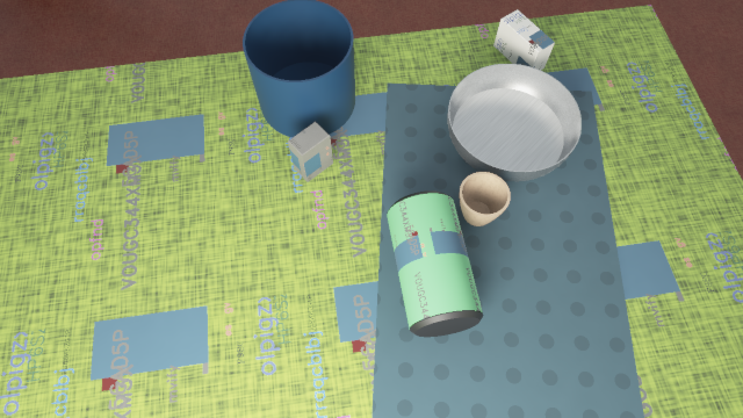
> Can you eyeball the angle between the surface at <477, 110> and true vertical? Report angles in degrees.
90
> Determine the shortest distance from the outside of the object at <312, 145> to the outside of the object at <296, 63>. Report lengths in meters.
0.016
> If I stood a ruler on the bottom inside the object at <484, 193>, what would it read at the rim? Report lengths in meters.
0.041
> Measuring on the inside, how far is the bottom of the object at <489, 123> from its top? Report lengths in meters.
0.032
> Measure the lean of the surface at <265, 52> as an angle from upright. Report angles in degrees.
0
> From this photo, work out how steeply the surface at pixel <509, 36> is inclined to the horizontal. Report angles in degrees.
90
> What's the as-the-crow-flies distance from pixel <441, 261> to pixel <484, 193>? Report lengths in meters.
0.121
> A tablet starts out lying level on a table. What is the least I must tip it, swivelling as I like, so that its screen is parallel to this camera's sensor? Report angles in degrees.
27
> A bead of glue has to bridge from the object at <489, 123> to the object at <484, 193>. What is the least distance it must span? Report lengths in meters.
0.012
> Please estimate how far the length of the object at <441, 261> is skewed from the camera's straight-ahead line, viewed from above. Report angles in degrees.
9
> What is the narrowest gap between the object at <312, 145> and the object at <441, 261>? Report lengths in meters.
0.094
